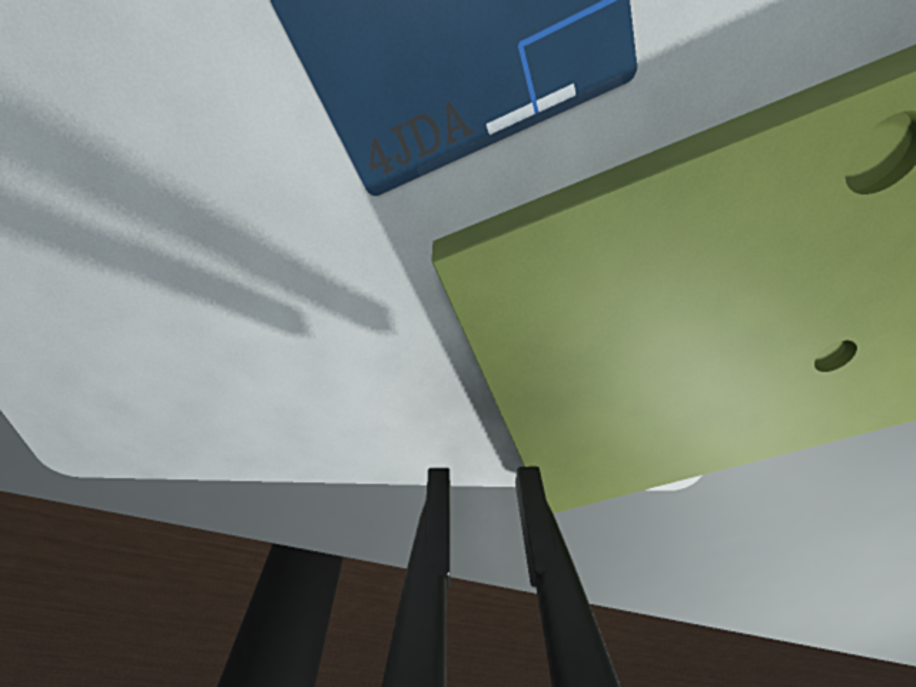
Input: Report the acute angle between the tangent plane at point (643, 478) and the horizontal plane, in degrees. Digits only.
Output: 0
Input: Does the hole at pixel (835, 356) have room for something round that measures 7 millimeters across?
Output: yes
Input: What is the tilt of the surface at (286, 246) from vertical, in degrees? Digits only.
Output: 90
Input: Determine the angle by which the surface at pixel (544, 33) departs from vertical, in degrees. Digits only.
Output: 90
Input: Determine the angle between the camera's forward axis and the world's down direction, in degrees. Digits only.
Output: 33
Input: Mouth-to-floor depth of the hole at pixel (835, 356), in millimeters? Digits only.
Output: 4
